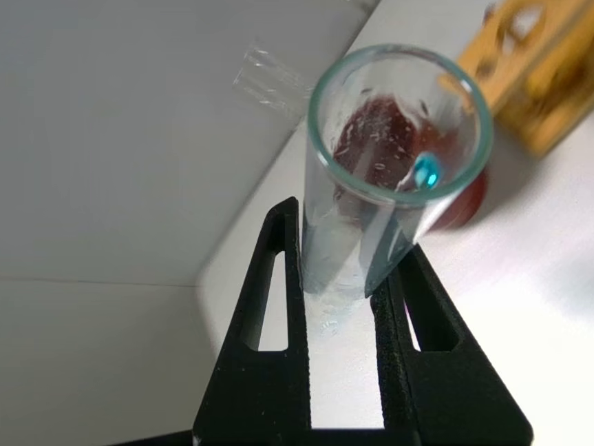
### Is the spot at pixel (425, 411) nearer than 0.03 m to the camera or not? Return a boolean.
False

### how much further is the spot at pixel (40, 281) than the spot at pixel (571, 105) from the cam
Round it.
0.24 m

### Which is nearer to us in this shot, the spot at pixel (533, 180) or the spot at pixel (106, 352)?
The spot at pixel (533, 180)

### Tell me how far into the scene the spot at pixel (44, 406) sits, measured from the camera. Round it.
0.64 m

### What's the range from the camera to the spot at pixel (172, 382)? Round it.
0.75 m

